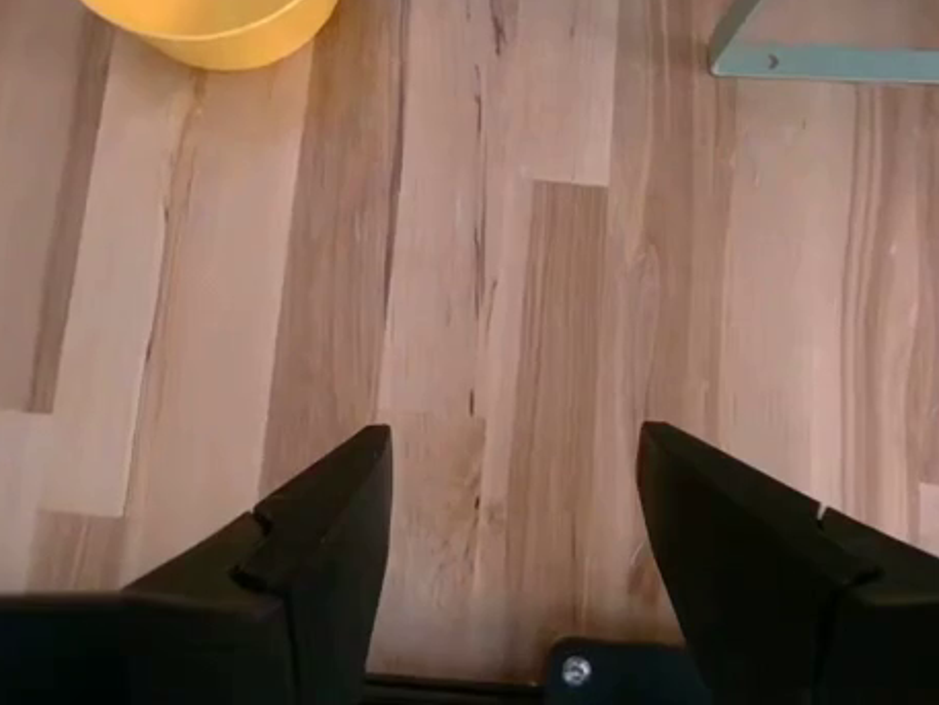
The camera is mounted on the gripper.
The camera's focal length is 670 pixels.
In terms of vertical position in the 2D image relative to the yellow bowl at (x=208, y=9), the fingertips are further down.
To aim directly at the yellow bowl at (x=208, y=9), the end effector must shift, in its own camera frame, up.
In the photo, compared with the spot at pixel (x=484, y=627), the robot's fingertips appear higher.
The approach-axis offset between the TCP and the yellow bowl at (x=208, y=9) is 22.5 centimeters.
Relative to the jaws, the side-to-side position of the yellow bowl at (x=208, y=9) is 12.0 centimeters to the left.
